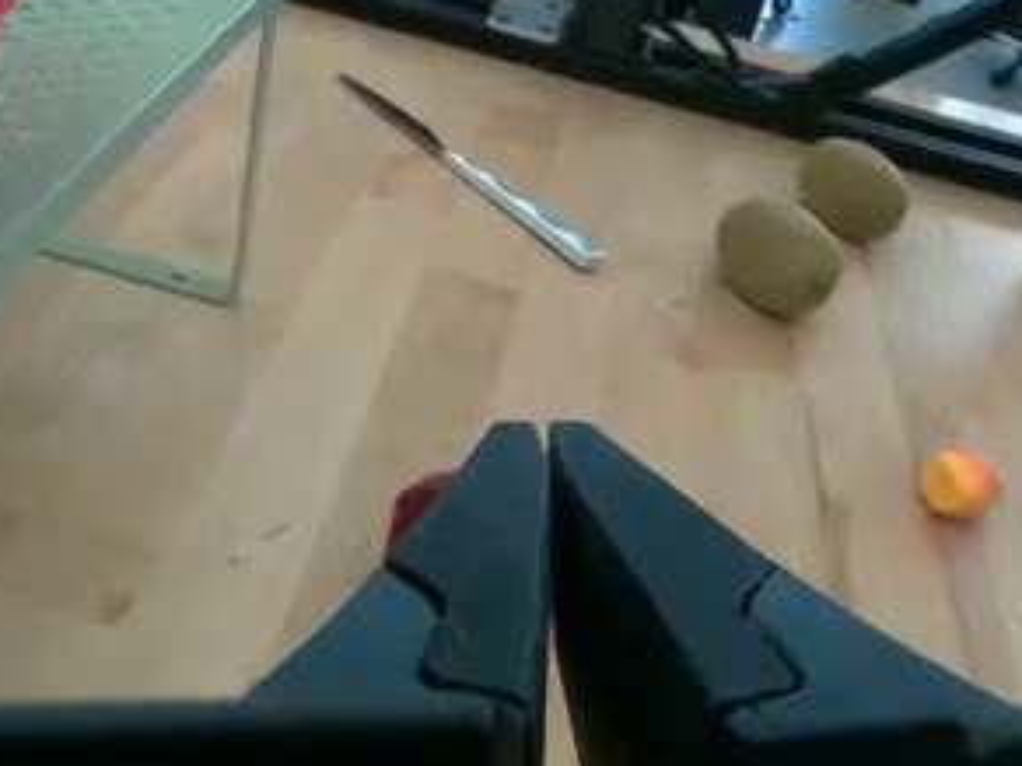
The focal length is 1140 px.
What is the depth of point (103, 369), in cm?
45.2
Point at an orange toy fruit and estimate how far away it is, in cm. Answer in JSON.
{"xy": [957, 473], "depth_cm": 47.0}
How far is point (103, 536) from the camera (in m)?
0.38
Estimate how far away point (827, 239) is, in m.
0.58
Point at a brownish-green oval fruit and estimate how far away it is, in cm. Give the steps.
Position in the image: (778, 253)
Opposite edges: (730, 210), (822, 302)
Size in pixels = sqrt((822 - 730)**2 + (302 - 210)**2) = 130 px
Actual size ~ 6.6 cm
Distance = focal length * actual size / size in pixels = 1140 * 6.6 / 130 = 57.9 cm
